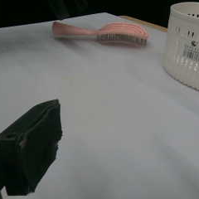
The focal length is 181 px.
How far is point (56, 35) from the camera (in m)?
0.46
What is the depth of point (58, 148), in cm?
18.6
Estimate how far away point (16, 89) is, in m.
0.27
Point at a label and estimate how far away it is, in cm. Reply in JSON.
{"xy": [195, 50], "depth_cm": 24.5}
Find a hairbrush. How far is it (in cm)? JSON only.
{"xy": [108, 32], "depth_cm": 40.4}
